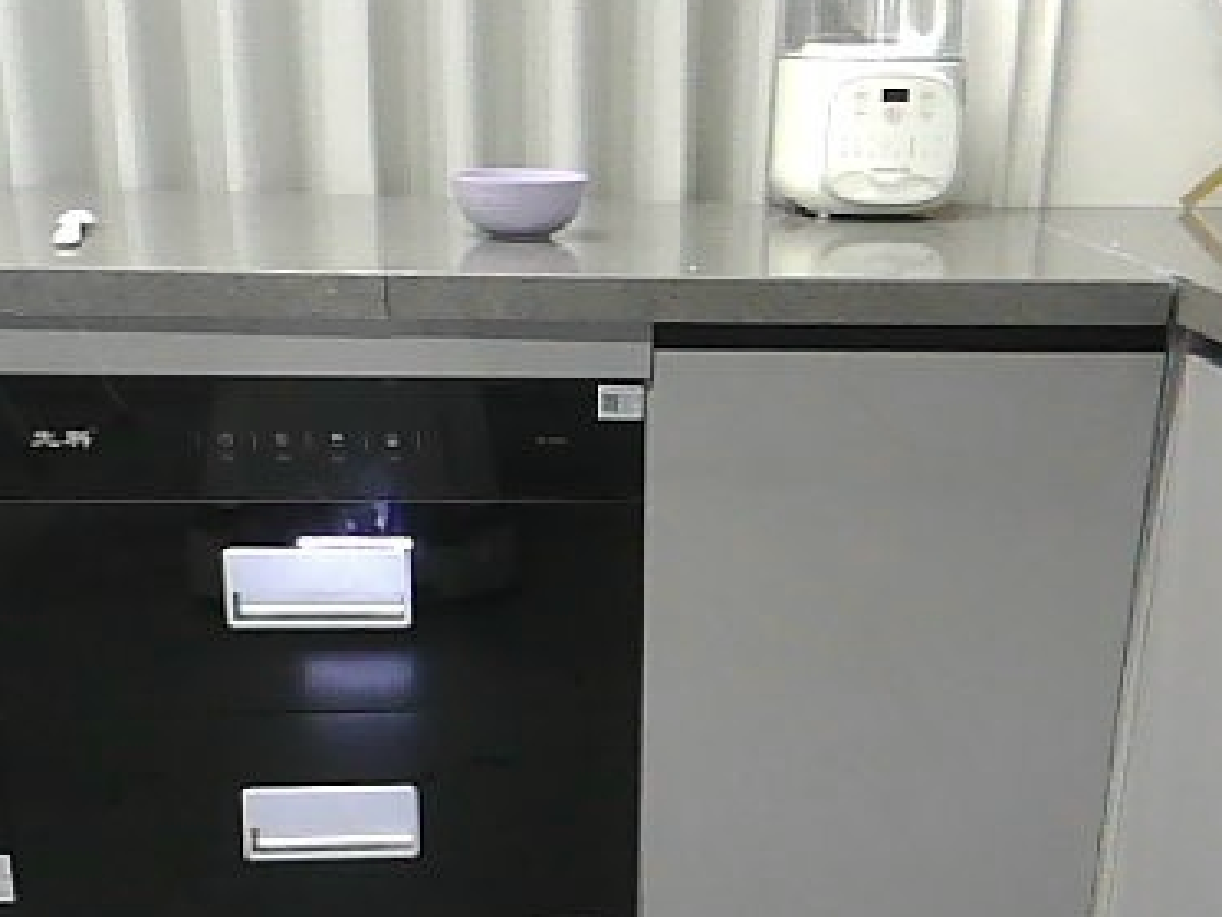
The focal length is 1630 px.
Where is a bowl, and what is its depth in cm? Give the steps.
Pixel: (523, 198)
Edge pixels: (458, 205), (583, 205)
Span in pixels = 583 - 458 = 125 px
True span ≈ 11.9 cm
Distance from the camera = focal length · true span / span in pixels = 1630 · 11.9 / 125 = 155.2 cm
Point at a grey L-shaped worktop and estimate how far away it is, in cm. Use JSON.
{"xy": [878, 261], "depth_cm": 150.8}
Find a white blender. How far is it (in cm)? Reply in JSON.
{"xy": [862, 96], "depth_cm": 175.2}
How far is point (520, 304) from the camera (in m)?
1.38
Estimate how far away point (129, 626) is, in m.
1.47
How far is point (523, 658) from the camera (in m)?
1.52
